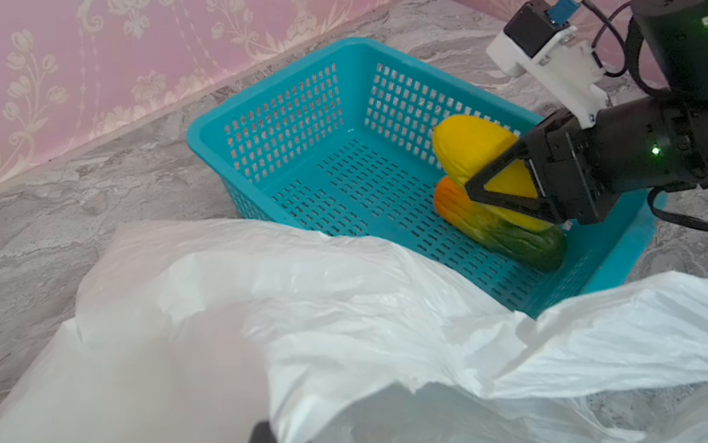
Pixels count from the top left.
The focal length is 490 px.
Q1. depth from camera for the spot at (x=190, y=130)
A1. Estimated at 447 millimeters.

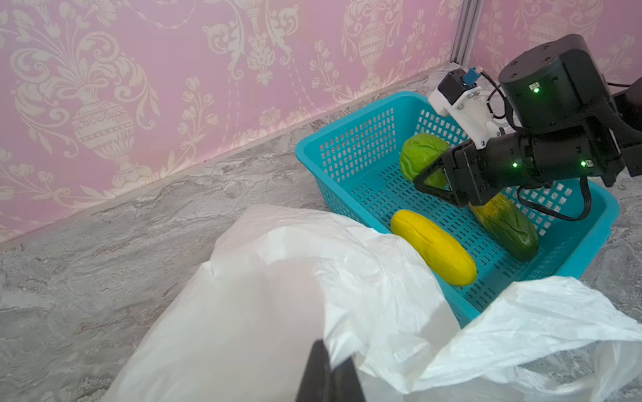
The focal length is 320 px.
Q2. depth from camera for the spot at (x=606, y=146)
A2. Estimated at 275 millimeters.

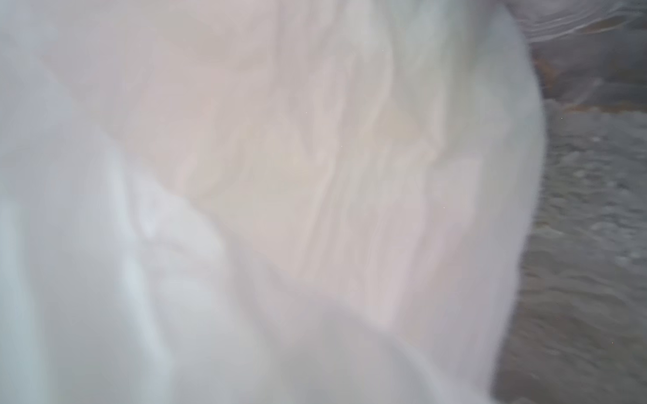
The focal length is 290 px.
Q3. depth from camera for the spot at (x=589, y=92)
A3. Estimated at 123 millimeters.

